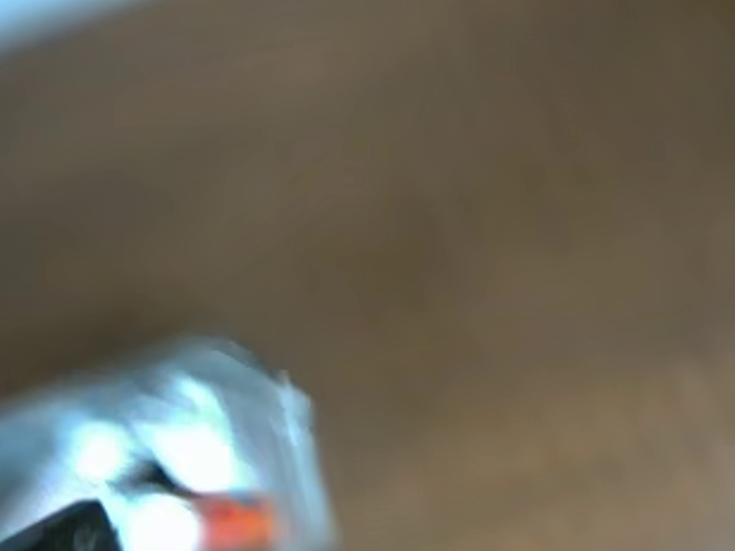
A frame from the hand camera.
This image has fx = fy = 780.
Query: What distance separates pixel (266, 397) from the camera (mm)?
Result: 449 millimetres
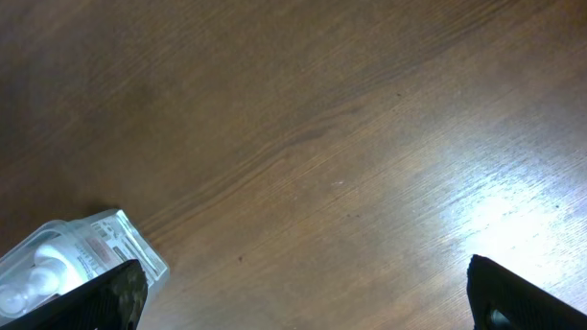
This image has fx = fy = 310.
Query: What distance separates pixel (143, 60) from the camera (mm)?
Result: 359 millimetres
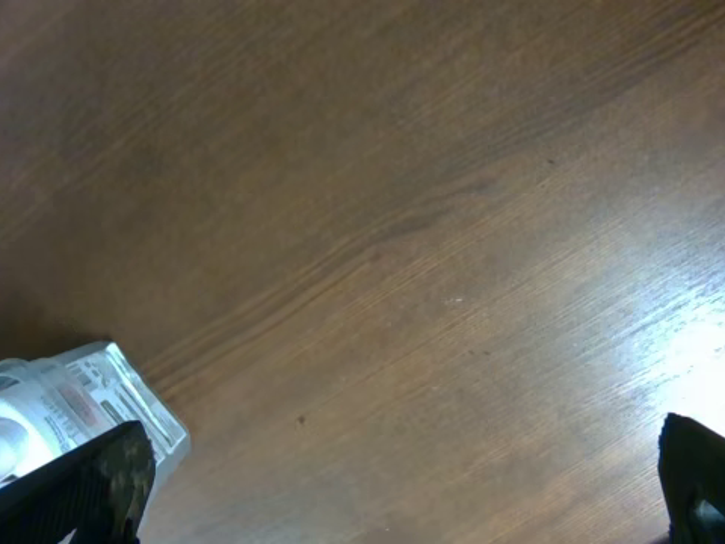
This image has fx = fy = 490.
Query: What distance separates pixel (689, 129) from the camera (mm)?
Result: 329 millimetres
